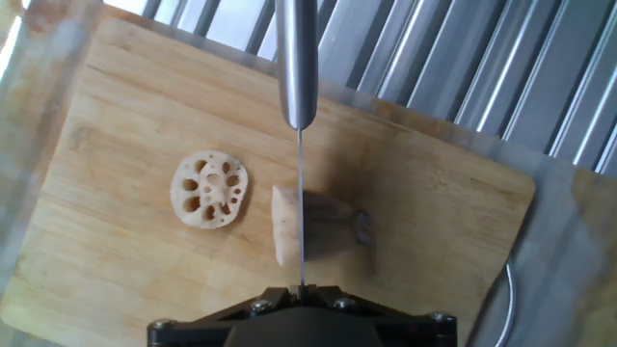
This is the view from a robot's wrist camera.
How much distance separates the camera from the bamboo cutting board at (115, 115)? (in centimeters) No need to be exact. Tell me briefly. I'd say 31 centimetres.
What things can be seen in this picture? A knife, a pale slice with holes, a larger pale piece, a wooden board, a ridged metal surface and part of a gripper
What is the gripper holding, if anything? The gripper is holding a knife with a silver handle.
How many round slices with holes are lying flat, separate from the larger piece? Just one
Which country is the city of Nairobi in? Kenya
